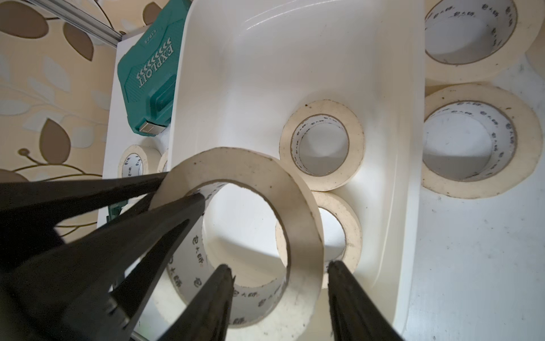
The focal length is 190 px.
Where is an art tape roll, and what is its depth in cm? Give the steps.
Position in the image: (324, 111)
Edge pixels: (293, 113), (355, 173)
Size in pixels = √((355 - 293)² + (173 - 113)²) = 86 px
Real size ≈ 11.4 cm
Distance = focal length · real size / size in pixels = 190 · 11.4 / 86 = 25.2 cm
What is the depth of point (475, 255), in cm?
21.6
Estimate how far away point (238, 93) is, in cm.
36.4
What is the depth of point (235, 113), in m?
0.364
